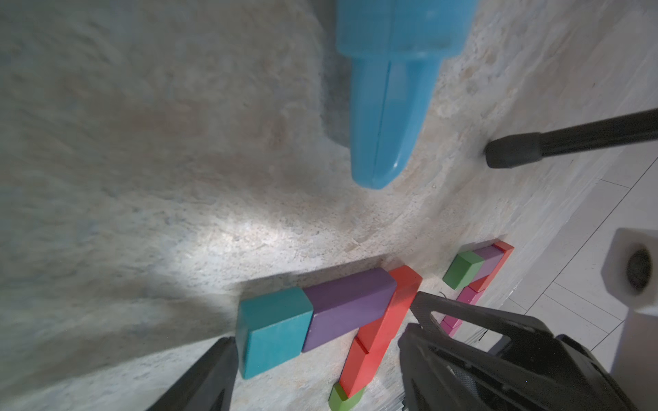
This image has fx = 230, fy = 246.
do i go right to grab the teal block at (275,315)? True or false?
False.
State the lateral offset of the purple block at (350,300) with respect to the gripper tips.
Right: 1.5 centimeters.
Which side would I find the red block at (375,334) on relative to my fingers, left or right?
Right.
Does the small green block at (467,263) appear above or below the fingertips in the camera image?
Above.
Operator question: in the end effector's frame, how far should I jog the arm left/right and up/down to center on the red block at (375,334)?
Right: 3.8 centimeters, then down: 5.2 centimeters.
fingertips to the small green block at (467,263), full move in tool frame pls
Right: 13.2 centimeters, then down: 4.2 centimeters, then forward: 10.3 centimeters.
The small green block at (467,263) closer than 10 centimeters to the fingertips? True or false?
False.
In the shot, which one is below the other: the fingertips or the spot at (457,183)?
The fingertips.
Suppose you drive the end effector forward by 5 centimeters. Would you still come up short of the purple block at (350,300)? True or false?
False.
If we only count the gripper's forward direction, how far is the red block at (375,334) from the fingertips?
4.3 centimeters.
